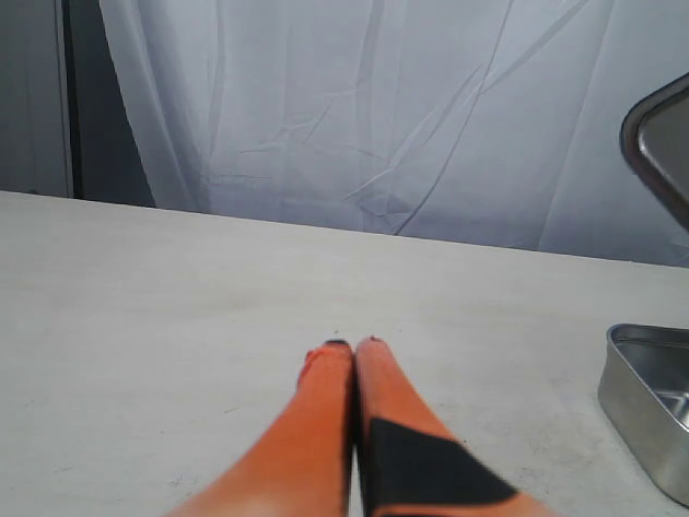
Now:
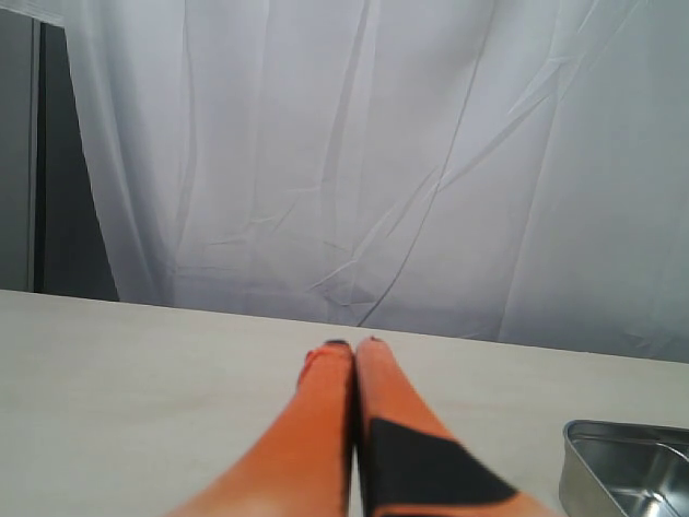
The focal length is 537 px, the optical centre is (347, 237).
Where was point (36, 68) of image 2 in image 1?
out of view
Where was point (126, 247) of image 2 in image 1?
[159, 155]
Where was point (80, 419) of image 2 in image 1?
[125, 315]
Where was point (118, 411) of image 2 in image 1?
[161, 309]
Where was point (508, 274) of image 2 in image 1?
[551, 182]
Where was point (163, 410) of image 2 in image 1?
[204, 309]
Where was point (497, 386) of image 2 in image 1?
[536, 293]
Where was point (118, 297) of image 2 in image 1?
[154, 202]
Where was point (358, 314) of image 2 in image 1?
[394, 223]
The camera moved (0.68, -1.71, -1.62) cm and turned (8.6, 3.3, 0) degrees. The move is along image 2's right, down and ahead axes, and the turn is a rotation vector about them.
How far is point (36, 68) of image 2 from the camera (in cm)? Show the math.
In image 1: out of view, so can't triangulate
Estimated depth ≈ 79.9 cm
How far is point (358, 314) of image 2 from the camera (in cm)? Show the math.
In image 1: (394, 223)
Lens distortion: small
Without the rotation = (394, 223) rotated by (-8.6, -3.3, 0) degrees = (363, 304)
Disparity in y = 304 − 314 = -10 px
Pixels from centre = 304 − 237 = 67 px
Depth = (focal length × move down − pixels from centre × move ahead) / disparity = (537 × (-1.71) − 67 × (-1.62)) / (-10) = (-918.27 − (-108.54)) / (-10) = -809.73 / (-10) = 81.0 cm
